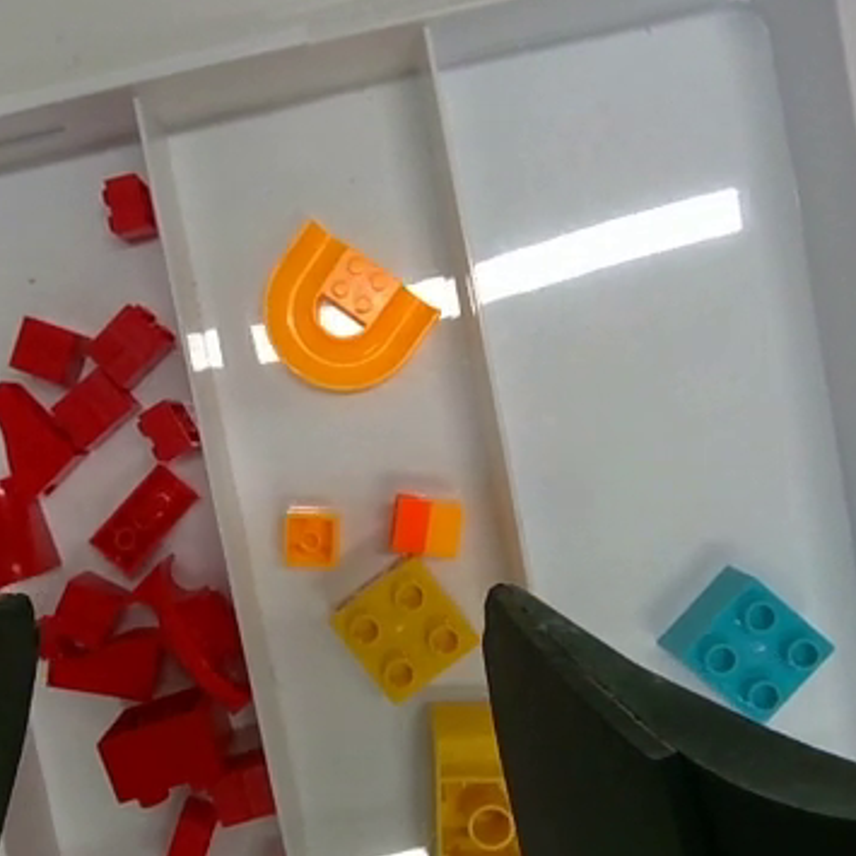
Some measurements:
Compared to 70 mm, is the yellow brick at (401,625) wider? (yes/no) no
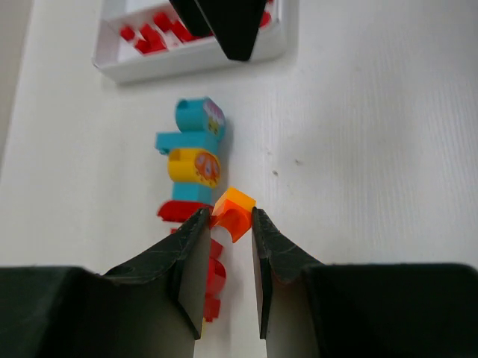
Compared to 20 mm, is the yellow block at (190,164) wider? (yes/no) yes
